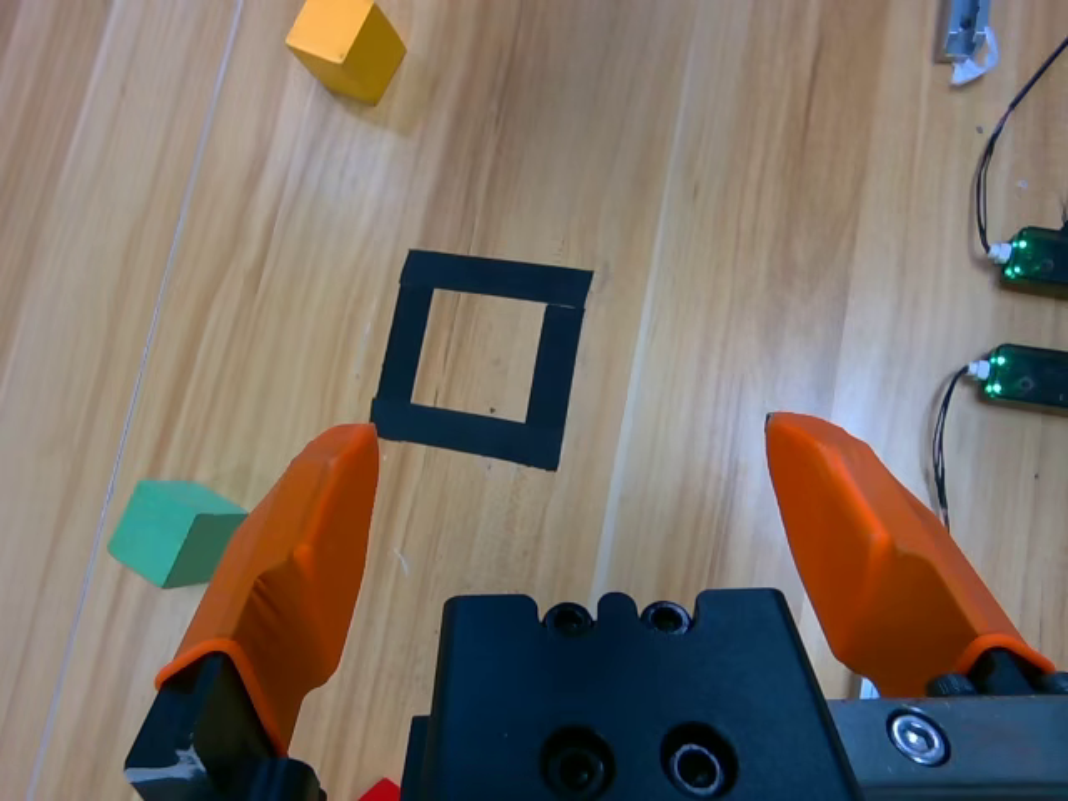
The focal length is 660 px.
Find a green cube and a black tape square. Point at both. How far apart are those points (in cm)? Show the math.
Green cube: pixel (176, 531), depth ≈ 31.5 cm
Black tape square: pixel (563, 369), depth ≈ 32.5 cm
Offset in the image plane ≈ 20.3 cm
Depth offset = 32.5 - 31.5 = 1.0 cm
Total distance = √(offset in the image plane² + depth offset²) = √(20.3² + 1.0²) = 20.3 cm
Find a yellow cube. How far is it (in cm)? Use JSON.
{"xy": [346, 44], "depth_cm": 33.8}
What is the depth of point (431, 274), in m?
0.35
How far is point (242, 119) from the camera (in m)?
0.40
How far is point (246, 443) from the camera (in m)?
0.36
